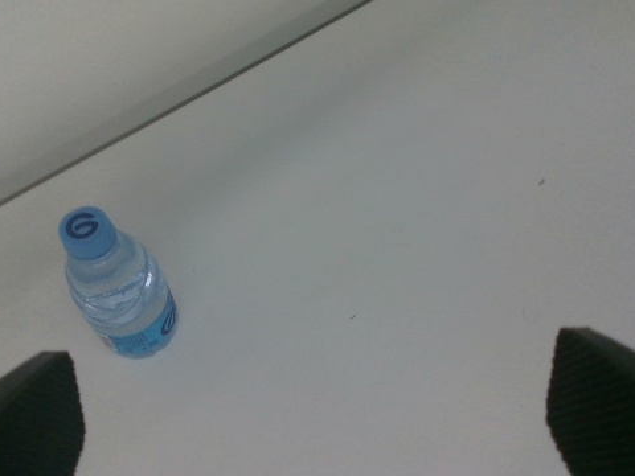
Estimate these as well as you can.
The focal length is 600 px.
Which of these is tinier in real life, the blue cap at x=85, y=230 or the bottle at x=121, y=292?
the blue cap
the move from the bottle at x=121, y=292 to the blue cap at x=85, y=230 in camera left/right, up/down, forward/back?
left: 0.4 in, up: 1.7 in and back: 1.7 in
